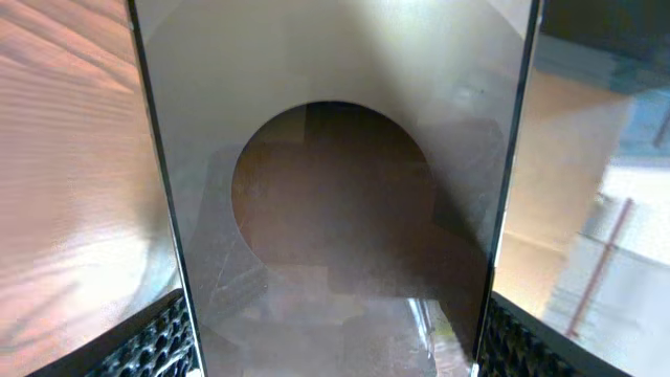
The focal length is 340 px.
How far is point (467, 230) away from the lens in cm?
8.0

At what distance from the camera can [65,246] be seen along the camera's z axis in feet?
0.990

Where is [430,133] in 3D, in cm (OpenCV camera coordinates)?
(2.0, -1.2, 7.3)

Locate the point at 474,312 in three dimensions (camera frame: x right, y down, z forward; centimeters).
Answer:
(3.6, 3.2, 8.8)

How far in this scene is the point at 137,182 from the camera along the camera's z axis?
1.200ft

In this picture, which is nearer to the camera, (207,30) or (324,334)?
(207,30)

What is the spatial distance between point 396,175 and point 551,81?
939mm

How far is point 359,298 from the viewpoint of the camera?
8.7cm

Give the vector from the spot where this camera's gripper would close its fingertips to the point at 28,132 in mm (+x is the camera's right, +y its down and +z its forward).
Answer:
(-214, -73, 138)

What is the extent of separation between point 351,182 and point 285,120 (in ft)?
0.065

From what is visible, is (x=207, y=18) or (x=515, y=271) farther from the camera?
(x=515, y=271)

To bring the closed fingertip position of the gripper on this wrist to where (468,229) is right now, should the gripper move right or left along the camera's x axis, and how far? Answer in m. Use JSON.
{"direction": "right", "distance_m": 0.032}

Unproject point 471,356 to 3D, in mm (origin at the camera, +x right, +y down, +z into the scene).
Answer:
(37, 46, 92)

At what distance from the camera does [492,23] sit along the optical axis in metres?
0.065

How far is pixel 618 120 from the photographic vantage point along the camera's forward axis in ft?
2.623

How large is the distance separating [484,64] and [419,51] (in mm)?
13

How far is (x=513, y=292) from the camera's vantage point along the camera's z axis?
2.860ft

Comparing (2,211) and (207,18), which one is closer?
(207,18)

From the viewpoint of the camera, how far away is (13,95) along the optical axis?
21.6 centimetres

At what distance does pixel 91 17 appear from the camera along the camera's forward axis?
0.247 metres

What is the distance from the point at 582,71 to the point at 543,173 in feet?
0.847

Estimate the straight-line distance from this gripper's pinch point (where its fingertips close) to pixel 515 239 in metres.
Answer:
0.894

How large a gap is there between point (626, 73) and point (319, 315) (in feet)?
3.390

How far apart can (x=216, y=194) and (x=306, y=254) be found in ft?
0.085

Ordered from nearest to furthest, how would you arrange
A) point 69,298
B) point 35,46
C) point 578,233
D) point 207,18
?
1. point 207,18
2. point 35,46
3. point 69,298
4. point 578,233

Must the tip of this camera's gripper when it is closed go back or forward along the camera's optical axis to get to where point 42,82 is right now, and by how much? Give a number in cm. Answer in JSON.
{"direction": "forward", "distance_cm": 13.5}

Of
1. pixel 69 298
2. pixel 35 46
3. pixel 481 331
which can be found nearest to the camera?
pixel 481 331
